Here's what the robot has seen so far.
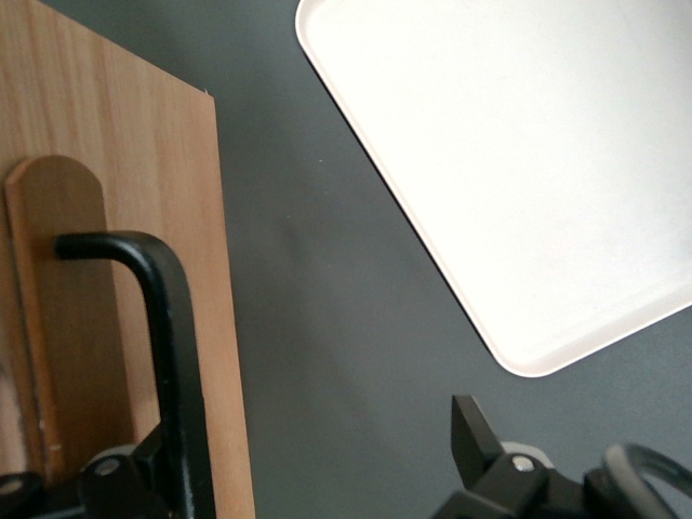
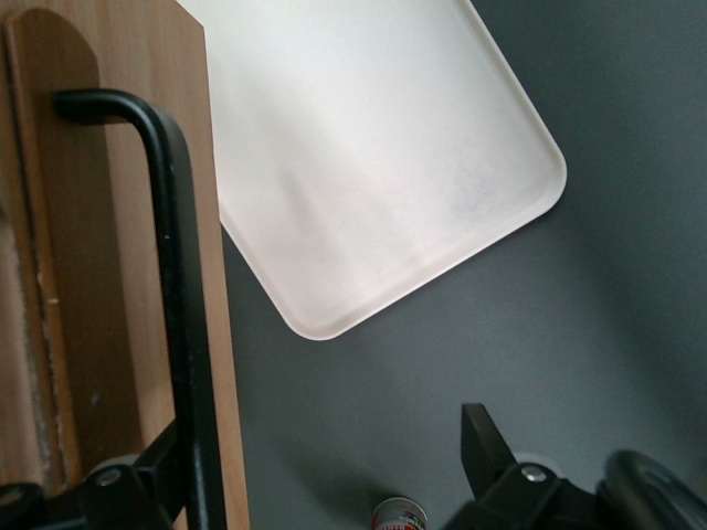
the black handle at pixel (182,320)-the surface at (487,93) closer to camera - the black handle at pixel (182,320)
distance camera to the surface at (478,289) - 36.6 cm
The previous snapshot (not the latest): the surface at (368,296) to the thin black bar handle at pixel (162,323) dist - 28.5 cm
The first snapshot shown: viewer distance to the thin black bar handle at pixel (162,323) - 10.6 cm
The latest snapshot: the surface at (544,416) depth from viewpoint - 37.6 cm
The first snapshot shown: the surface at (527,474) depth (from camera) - 9.1 cm
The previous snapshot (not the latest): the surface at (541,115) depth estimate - 33.4 cm
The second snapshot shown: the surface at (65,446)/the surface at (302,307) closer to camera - the surface at (65,446)
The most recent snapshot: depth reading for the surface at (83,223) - 12.6 cm
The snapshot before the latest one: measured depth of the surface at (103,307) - 13.1 cm
